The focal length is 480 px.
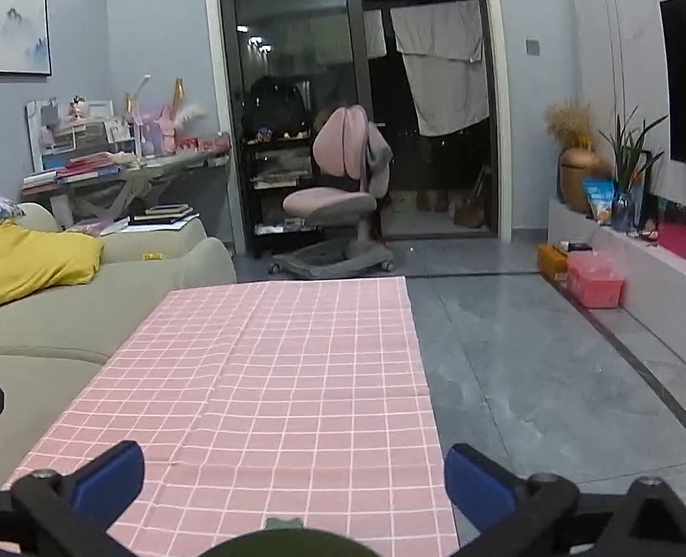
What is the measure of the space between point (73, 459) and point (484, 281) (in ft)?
6.922

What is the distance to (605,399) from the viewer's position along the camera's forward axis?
1.301 metres

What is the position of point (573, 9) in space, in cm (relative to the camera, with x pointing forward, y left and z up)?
(249.3, -149.6, 174.6)

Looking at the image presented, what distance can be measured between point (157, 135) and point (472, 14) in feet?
7.459

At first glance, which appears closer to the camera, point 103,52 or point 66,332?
point 66,332

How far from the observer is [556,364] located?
60.24 inches

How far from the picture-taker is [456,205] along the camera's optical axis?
3767mm

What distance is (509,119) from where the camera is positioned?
2.826m

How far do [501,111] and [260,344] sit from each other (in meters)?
2.547

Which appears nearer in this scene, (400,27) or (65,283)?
(65,283)

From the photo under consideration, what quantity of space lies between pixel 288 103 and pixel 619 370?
2.313 m

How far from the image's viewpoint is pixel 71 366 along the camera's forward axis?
88.1 centimetres

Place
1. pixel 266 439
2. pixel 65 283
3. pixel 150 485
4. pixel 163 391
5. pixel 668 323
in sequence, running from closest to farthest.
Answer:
pixel 150 485, pixel 266 439, pixel 163 391, pixel 65 283, pixel 668 323

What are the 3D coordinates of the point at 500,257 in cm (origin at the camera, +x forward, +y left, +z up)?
(274.2, -92.3, 13.4)

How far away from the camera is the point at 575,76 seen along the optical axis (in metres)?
2.646

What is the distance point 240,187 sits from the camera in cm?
294.9

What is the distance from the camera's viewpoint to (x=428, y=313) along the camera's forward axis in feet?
6.627

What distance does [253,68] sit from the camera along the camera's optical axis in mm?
2858

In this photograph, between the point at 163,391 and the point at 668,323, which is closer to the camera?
the point at 163,391

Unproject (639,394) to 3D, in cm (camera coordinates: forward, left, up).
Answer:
(130.4, -95.5, -33.4)

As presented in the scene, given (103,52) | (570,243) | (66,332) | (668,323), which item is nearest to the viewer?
(66,332)

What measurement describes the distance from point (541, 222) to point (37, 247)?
2.829 metres

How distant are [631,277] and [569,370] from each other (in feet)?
2.260
